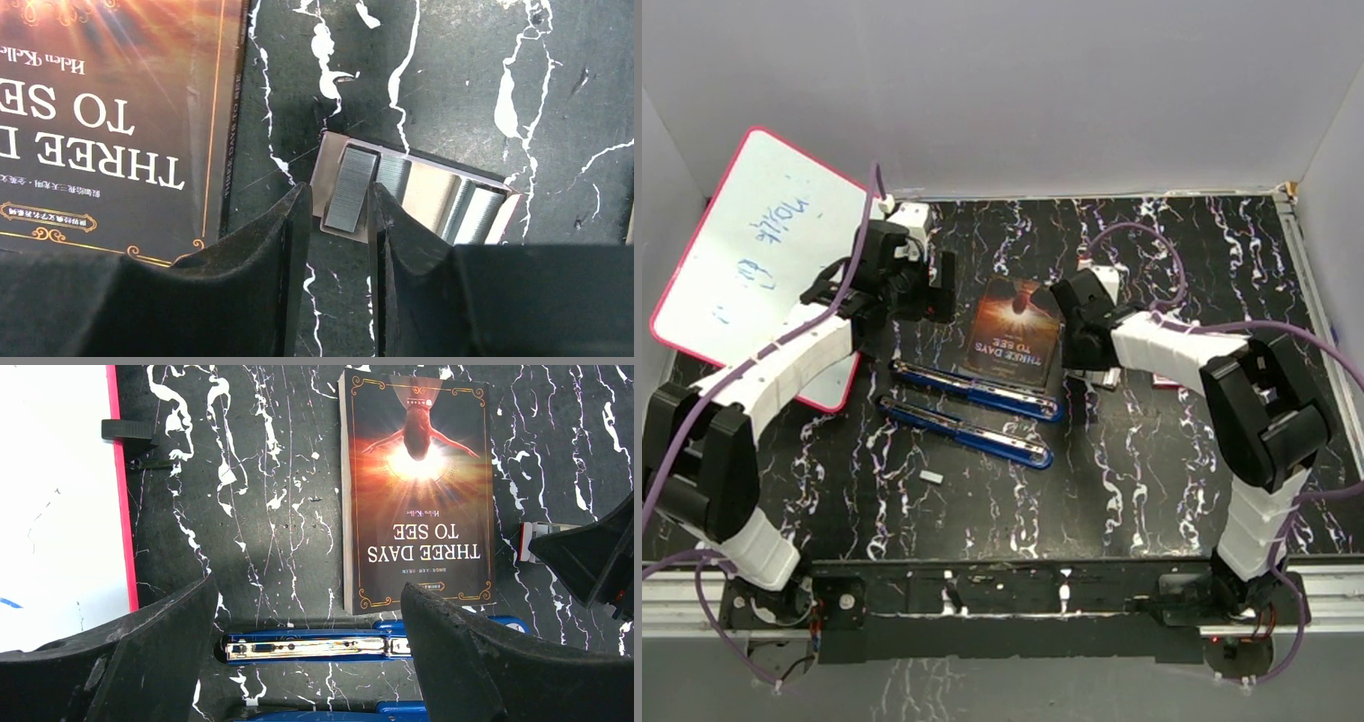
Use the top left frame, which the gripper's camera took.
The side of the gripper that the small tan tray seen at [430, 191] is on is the right.
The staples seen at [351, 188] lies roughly 10 mm from the fingertips.
